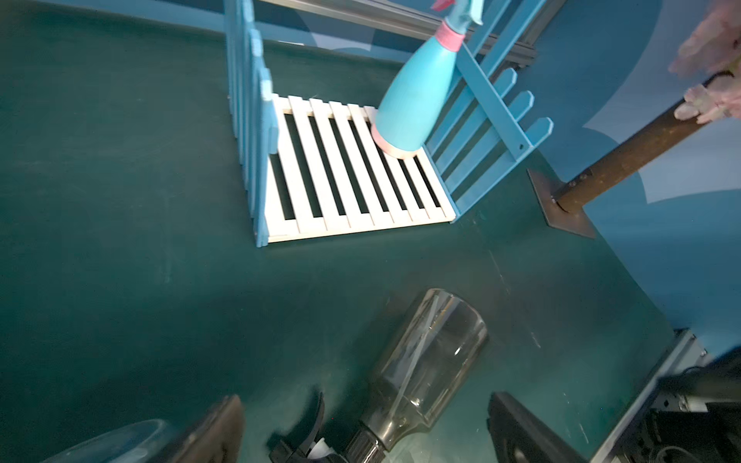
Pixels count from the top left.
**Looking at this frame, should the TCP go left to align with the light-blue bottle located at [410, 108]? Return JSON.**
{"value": false}

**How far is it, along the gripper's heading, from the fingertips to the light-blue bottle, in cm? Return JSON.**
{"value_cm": 31.4}

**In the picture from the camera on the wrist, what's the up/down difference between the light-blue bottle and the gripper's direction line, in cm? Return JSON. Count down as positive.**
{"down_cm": -8.8}

